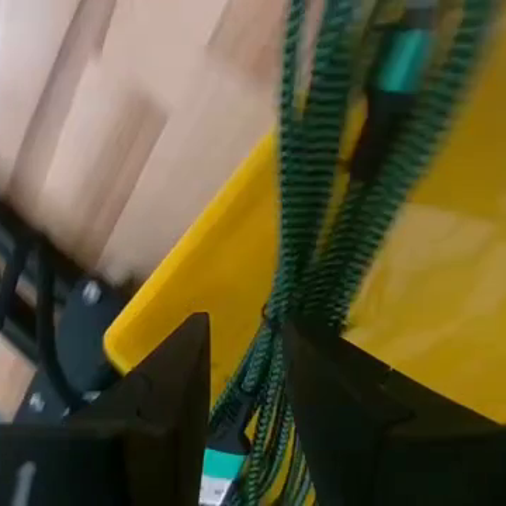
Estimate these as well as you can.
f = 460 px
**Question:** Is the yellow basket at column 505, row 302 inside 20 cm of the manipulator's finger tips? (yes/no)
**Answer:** yes

